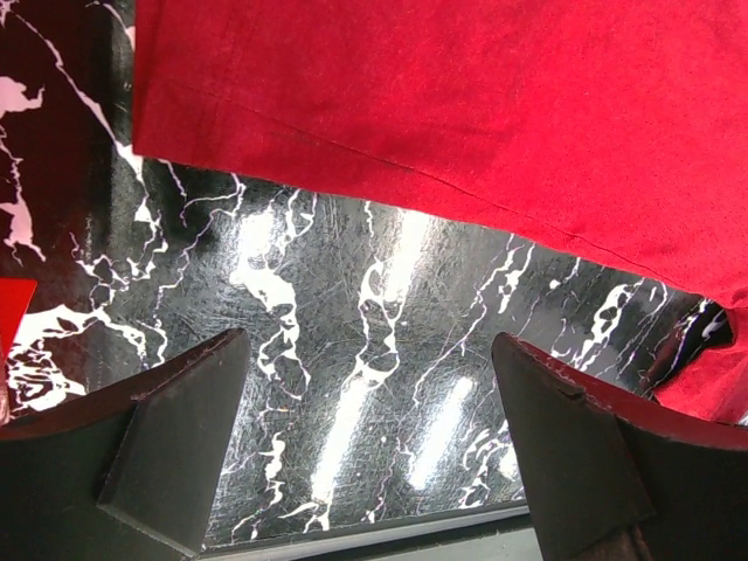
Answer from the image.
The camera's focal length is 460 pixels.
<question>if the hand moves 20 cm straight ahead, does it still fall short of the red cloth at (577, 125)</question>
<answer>no</answer>
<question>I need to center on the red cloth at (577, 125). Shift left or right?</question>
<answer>Right.</answer>
